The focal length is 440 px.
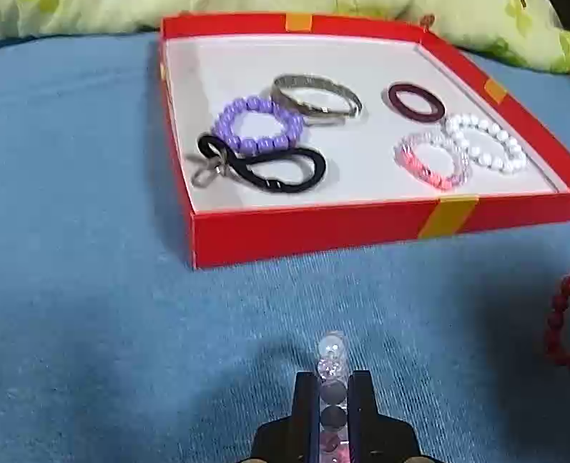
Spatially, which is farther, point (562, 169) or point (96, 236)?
point (562, 169)

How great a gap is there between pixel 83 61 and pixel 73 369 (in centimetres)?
28.7

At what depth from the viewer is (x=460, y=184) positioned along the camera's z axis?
0.254 meters

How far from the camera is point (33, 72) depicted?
320 mm

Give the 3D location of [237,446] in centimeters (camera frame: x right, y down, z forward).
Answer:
(-1.8, 7.5, 14.1)

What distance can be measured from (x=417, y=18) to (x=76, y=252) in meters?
0.407

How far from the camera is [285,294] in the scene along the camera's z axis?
0.187 meters

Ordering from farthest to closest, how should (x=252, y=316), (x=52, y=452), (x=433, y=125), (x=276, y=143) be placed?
(x=433, y=125) → (x=276, y=143) → (x=252, y=316) → (x=52, y=452)

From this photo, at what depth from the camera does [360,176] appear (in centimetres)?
24.7

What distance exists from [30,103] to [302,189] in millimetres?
224

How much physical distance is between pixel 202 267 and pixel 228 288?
0.050ft

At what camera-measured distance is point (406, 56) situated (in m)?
0.399

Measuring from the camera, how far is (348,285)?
0.194m

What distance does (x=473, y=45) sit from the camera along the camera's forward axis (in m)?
0.457

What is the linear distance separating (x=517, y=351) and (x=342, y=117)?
18.2 cm

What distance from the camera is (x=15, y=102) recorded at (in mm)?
282

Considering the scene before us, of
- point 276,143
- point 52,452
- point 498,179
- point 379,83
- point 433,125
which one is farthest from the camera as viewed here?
point 379,83

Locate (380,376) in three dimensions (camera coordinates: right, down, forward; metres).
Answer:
(0.038, 0.058, 0.165)

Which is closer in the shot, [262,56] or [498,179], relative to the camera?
[498,179]

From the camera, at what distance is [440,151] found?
0.279m

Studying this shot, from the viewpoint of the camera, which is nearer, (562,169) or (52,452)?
(52,452)

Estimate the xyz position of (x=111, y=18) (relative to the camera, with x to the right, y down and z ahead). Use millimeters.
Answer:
(-168, -205, 361)

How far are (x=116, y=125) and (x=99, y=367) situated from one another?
0.169 metres
